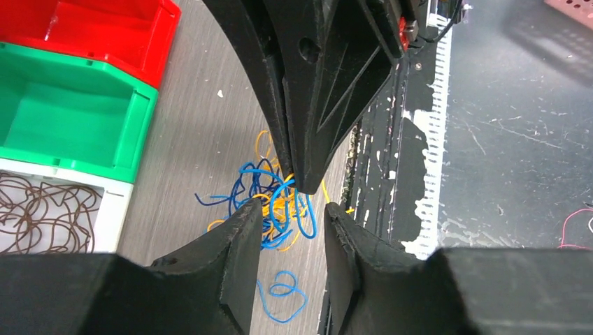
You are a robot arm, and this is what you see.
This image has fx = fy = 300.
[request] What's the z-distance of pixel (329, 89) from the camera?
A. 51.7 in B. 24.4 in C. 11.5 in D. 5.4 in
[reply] D
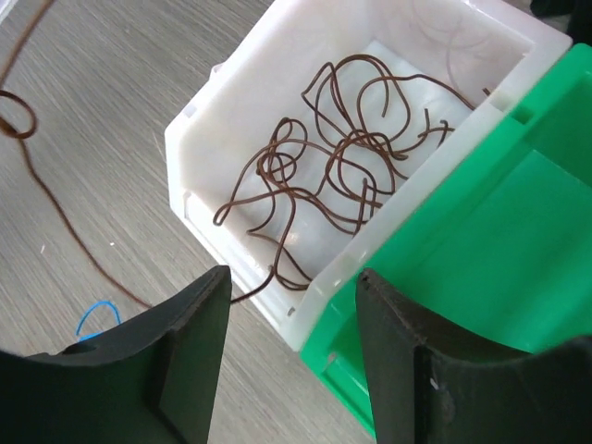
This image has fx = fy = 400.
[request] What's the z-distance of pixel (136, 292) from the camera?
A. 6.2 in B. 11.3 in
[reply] B
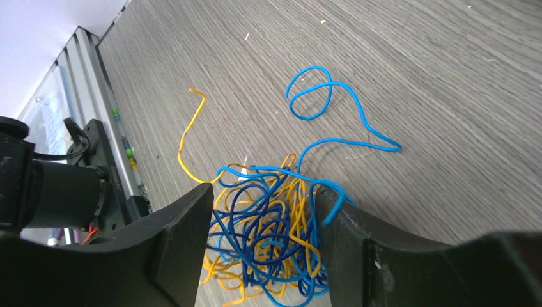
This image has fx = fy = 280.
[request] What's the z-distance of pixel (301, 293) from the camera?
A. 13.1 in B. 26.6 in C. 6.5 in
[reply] C
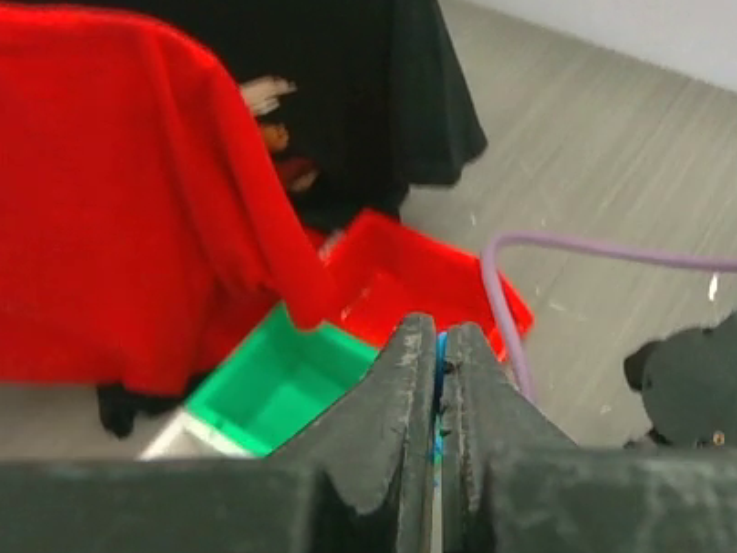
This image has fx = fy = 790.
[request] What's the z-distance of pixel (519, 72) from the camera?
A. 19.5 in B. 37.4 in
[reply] B
